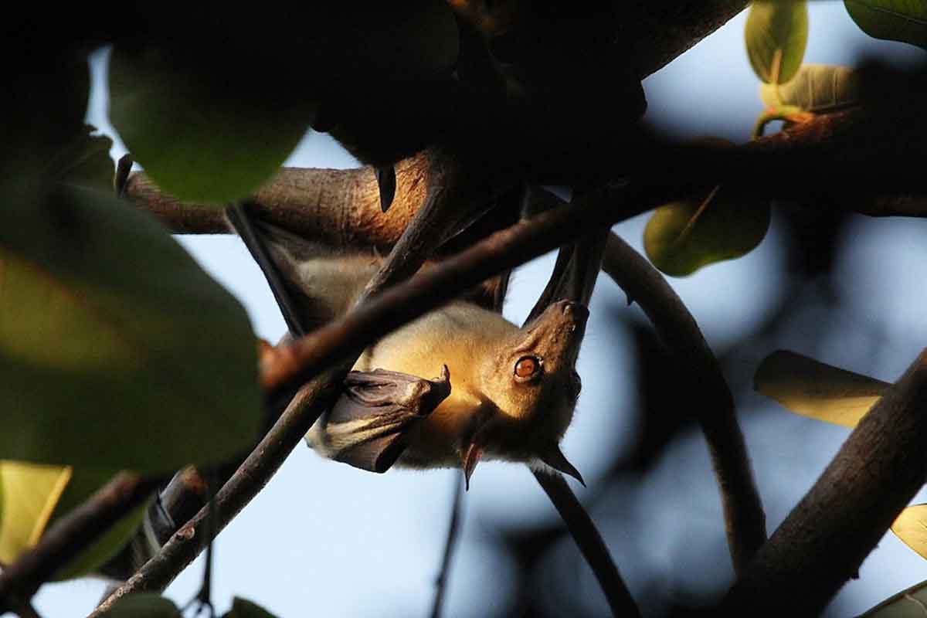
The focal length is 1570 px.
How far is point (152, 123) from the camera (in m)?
0.434
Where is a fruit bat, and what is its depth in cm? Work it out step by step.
Pixel: (446, 344)
Opposite edges: (229, 219), (579, 475)
Apparent span = sqrt((579 - 229)**2 + (475 - 219)**2) = 434 px
Real span ~ 19.7 cm
Distance = focal length * real span / apparent span = 1570 * 19.7 / 434 = 71.3 cm
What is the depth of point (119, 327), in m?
0.396
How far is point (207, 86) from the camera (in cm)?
42.6
